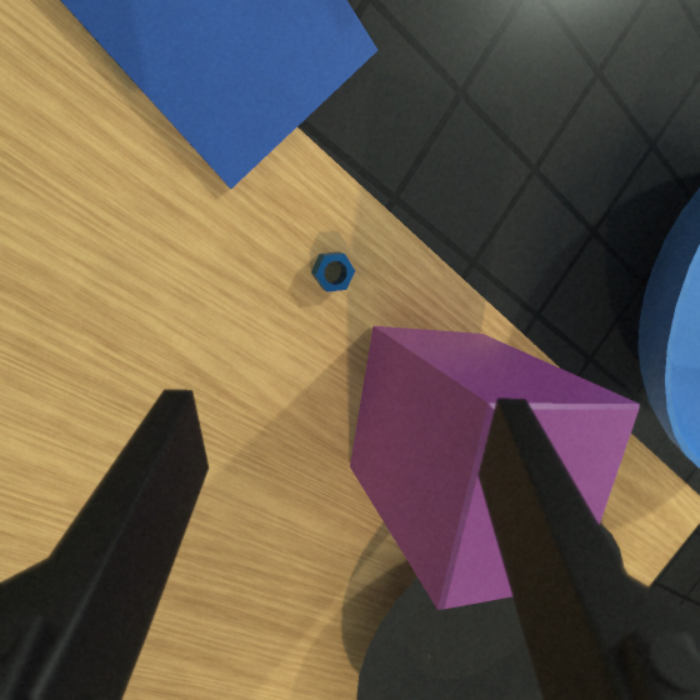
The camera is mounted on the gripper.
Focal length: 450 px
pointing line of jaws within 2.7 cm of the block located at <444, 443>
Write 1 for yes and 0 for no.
0

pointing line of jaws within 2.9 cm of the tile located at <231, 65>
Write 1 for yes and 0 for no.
0

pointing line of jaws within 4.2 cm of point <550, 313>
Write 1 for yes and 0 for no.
0

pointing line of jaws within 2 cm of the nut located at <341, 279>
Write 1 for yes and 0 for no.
1

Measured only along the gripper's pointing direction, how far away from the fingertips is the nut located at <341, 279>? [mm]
87 mm from the fingertips.

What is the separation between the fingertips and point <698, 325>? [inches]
About 9 in straight-line.

